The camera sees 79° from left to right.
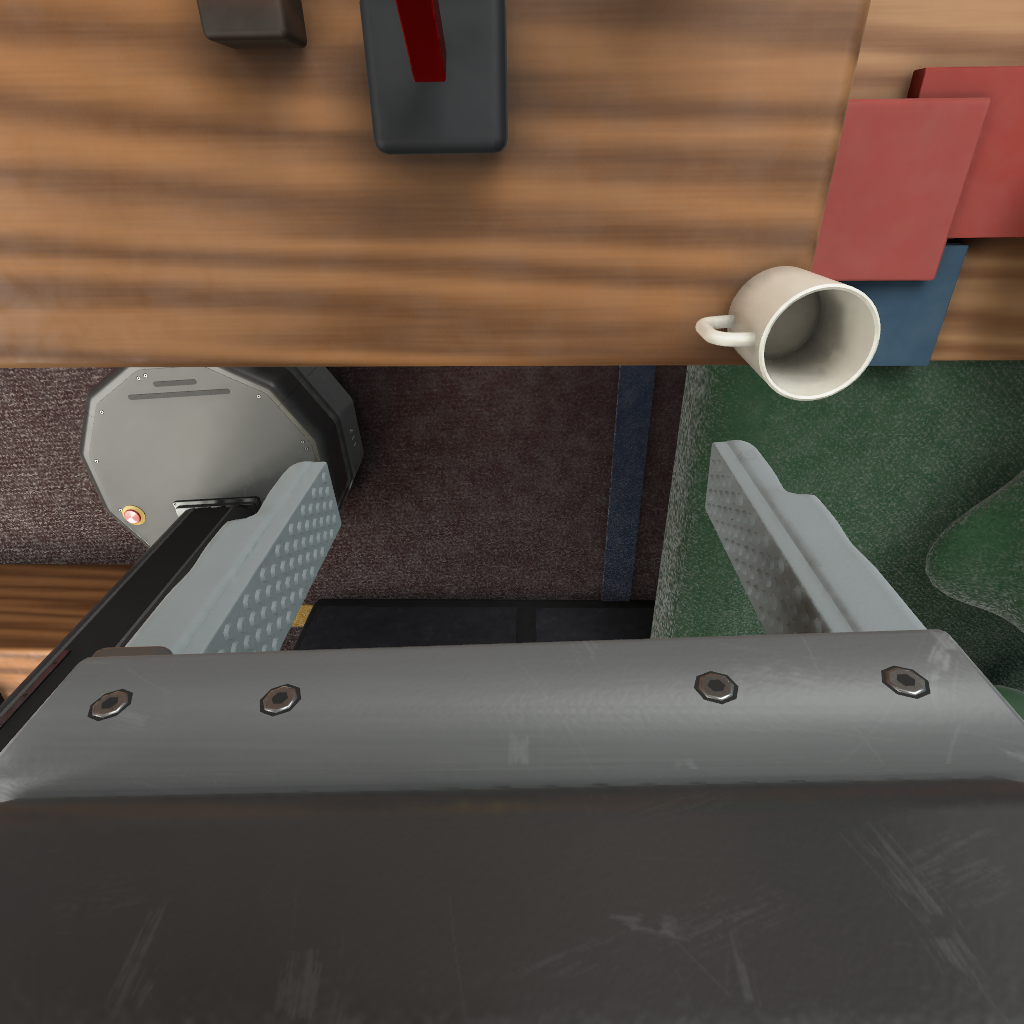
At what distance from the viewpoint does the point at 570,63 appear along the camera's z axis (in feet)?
1.53

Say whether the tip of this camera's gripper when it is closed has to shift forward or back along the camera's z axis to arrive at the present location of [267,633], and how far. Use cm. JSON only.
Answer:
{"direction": "back", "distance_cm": 4.1}

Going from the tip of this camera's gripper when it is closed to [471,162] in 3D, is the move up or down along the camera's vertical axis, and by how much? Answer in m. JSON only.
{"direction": "up", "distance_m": 0.279}

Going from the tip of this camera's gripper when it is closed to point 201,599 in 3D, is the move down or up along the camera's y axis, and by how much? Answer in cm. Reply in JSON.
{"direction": "down", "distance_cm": 2.3}

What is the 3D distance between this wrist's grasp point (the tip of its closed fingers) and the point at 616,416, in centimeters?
128.6

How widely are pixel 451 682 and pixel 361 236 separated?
0.54m

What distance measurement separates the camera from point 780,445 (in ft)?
3.21

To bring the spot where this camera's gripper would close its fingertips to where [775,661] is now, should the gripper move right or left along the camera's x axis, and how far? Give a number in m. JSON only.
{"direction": "right", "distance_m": 0.029}

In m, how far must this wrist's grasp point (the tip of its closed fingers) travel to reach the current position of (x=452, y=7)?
0.42

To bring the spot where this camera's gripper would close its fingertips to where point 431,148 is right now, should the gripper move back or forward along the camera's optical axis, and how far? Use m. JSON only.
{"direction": "forward", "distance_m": 0.293}

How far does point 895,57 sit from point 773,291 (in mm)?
489

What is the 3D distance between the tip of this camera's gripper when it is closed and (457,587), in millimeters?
1535

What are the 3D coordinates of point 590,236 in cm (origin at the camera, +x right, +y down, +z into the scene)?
(6.8, -23.7, 52.8)

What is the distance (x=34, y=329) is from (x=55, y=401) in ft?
3.44

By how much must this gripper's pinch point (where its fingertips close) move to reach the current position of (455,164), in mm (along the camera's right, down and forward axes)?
(-48, -278, 340)

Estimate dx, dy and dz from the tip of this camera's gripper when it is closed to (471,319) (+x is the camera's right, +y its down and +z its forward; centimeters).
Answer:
(-3.9, -17.0, 40.2)

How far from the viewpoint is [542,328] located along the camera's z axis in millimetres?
569

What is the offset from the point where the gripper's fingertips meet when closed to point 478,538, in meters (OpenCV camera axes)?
(-0.089, 0.076, 1.430)

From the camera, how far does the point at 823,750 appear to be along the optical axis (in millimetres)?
61

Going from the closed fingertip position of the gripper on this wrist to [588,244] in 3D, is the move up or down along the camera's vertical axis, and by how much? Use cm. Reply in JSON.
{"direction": "up", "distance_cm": 22.5}
